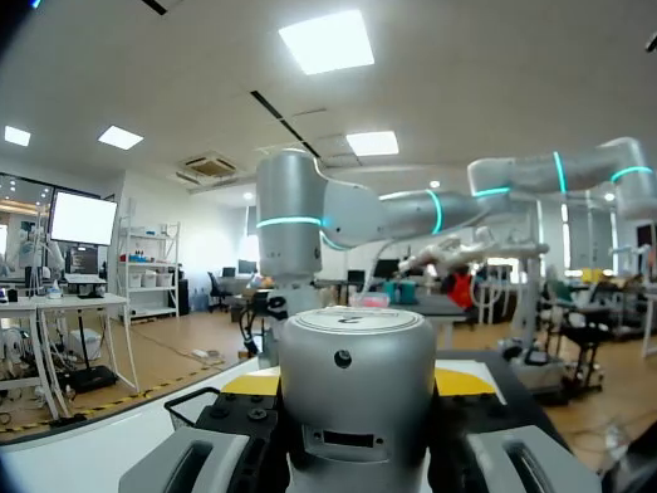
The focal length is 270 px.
Guess how far the spot at pixel (505, 307) is from the lens.
A) 180 centimetres B) 377 centimetres C) 792 centimetres
Answer: B
How far is the spot at pixel (580, 276) from where the picture was taken?
A) 319 centimetres B) 1171 centimetres C) 611 centimetres
Answer: A
Which is farther from the spot the photo was taken from, the spot at pixel (303, 210) or the spot at pixel (530, 102)?
A) the spot at pixel (530, 102) B) the spot at pixel (303, 210)
Answer: A
How far is the spot at pixel (244, 47) from the spot at pixel (253, 258)?
A) 77 centimetres B) 256 centimetres C) 140 centimetres D) 469 centimetres
Answer: D
Along the viewing direction, how far away is the spot at pixel (244, 47)?
A) 157 centimetres B) 242 centimetres
Answer: A
What's the 3D distance the spot at pixel (303, 210) to the spot at pixel (498, 379)?
A) 30 centimetres B) 54 centimetres
Answer: B
Estimate how far from the lens the spot at pixel (253, 258) is.
A) 385 centimetres B) 578 centimetres
Answer: B
camera to the spot at pixel (498, 379) distance pls
A) 205 centimetres B) 75 centimetres C) 124 centimetres D) 45 centimetres
Answer: D
